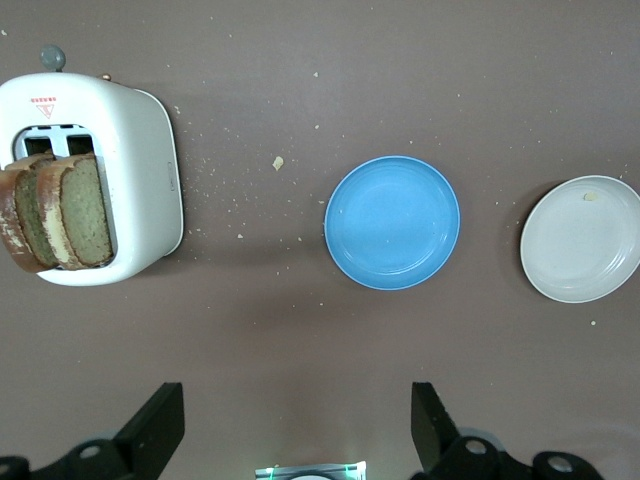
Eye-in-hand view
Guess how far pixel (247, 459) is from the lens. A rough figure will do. Pixel (247, 459) sits about 0.67 meters away.
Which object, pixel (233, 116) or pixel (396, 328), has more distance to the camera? Pixel (396, 328), I'd say.
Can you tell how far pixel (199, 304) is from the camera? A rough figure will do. Roughly 0.60 meters.
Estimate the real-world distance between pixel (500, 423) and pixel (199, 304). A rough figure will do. Roughly 0.56 meters.
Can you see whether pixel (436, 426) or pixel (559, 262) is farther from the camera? Farther: pixel (559, 262)
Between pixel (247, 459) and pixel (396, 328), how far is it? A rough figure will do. They're about 0.35 meters apart.
